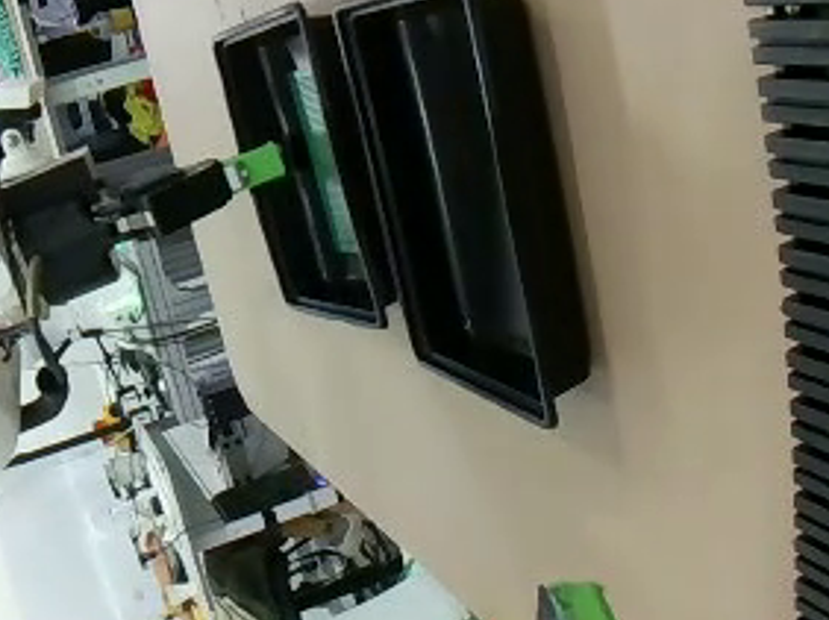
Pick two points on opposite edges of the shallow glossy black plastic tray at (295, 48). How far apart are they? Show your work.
Actual size ≈ 19.3 cm
Edges: (269, 14), (345, 319)
Size in pixels = √((345 − 269)² + (319 − 14)²) = 314 px
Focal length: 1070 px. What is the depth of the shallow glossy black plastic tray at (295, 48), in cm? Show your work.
Distance from the camera = focal length × actual size / size in pixels = 1070 × 19.3 / 314 = 65.8 cm
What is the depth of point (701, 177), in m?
0.34
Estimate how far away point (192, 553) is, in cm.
267.5
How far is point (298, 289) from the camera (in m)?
0.72
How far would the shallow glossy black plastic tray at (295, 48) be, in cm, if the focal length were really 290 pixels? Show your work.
Distance from the camera = focal length × actual size / size in pixels = 290 × 19.3 / 314 = 17.8 cm
